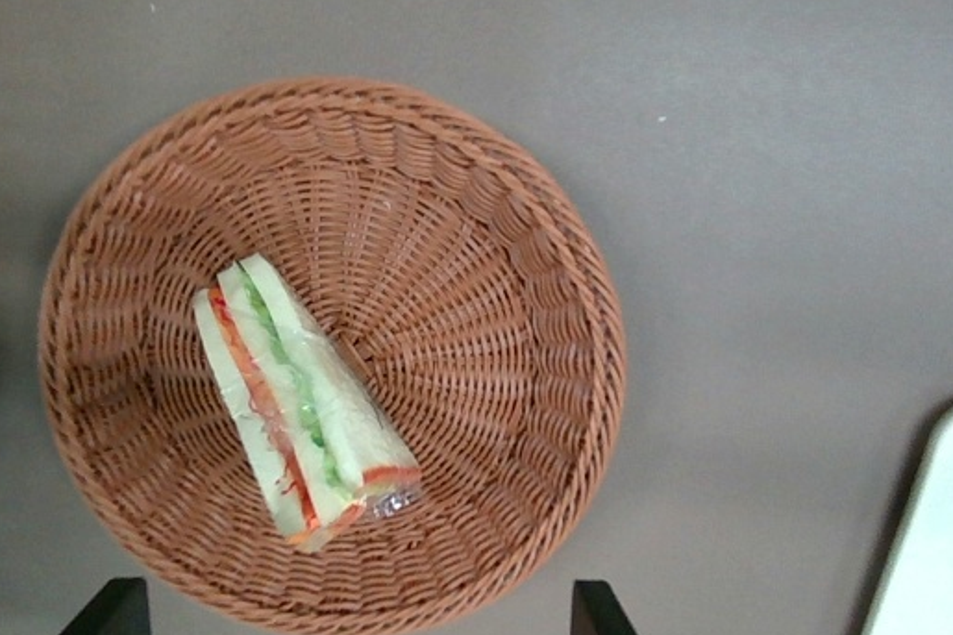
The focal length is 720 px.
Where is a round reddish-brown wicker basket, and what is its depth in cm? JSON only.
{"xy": [506, 278], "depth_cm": 38.3}
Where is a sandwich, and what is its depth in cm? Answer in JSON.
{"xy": [300, 402], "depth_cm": 32.2}
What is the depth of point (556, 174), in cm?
38.2
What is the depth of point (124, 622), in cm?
13.6
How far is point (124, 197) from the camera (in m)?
0.34
